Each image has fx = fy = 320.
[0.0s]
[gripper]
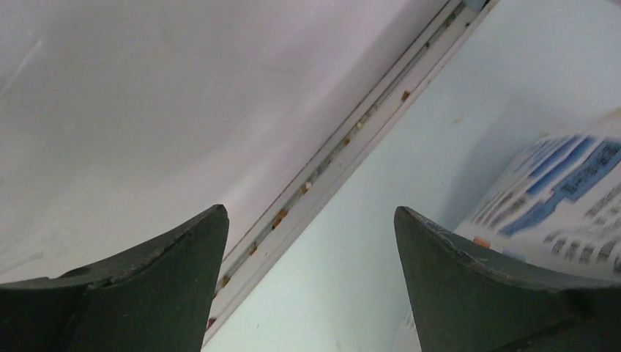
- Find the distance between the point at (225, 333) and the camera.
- around 27.1 cm
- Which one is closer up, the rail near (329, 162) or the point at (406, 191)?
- the point at (406, 191)
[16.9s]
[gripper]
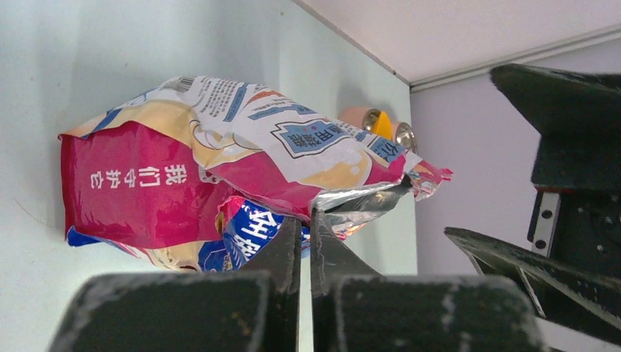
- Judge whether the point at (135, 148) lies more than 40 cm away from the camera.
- nope
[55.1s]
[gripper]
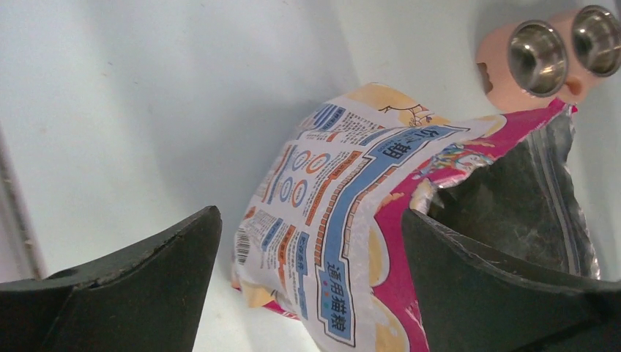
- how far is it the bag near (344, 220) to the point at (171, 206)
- around 30.5 cm
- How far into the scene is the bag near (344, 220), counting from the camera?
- around 20.0 cm
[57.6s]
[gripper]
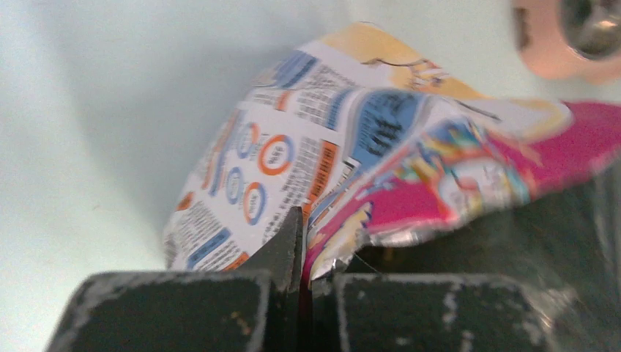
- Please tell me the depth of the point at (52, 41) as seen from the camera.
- around 30.9 cm
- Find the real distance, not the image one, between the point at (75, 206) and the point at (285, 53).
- around 28.3 cm
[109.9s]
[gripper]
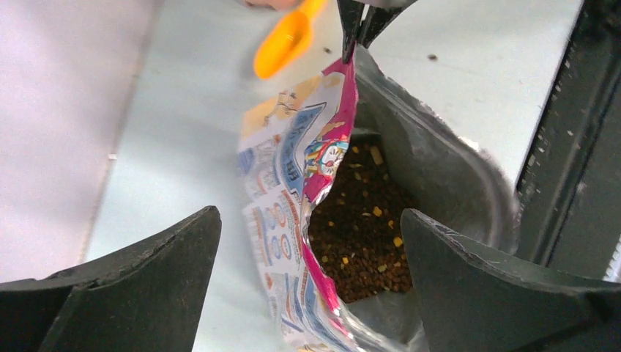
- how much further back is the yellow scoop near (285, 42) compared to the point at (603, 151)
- around 12.6 cm
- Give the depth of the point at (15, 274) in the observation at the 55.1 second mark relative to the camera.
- around 37.3 cm
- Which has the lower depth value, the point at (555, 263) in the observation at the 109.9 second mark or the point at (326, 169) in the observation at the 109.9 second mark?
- the point at (326, 169) in the observation at the 109.9 second mark
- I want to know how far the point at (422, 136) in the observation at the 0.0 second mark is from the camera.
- around 28.1 cm
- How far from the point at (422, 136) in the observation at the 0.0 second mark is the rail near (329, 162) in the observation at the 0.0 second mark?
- around 9.6 cm
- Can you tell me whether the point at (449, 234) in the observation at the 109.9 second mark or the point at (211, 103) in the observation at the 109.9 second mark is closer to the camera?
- the point at (449, 234) in the observation at the 109.9 second mark
